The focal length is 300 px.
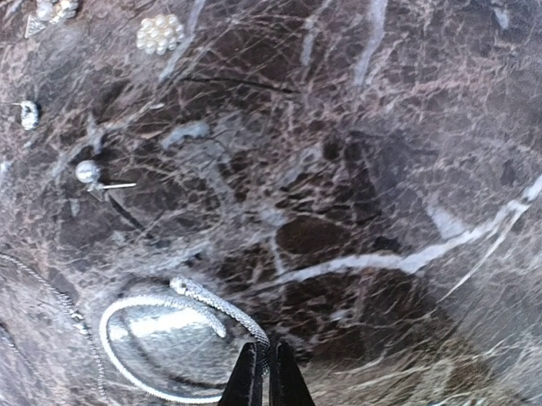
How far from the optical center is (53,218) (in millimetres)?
88

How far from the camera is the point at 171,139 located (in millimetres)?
81

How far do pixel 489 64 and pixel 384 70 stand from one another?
4.0 centimetres

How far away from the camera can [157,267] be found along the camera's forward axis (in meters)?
0.090

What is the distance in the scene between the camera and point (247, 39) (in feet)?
0.243

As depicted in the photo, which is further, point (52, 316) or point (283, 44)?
point (52, 316)

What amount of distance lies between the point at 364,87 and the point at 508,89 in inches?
2.16

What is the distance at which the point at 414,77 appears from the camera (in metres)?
0.074

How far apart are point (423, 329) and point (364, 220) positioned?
0.051m

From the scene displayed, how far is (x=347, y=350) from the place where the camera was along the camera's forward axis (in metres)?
0.094

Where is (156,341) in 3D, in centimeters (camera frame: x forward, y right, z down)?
(9.7, -4.3, 5.2)

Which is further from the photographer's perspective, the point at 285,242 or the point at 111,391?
the point at 111,391

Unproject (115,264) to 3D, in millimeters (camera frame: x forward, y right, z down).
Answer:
(90, -53, 21)

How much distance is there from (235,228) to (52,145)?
7.2 centimetres

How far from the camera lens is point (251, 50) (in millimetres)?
75

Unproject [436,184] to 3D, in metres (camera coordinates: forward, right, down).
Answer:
(0.080, 0.051, -0.006)

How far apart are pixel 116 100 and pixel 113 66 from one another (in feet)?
0.037

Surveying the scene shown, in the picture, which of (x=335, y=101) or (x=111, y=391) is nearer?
(x=335, y=101)

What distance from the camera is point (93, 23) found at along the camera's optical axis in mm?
73

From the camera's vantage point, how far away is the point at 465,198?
8.1 centimetres
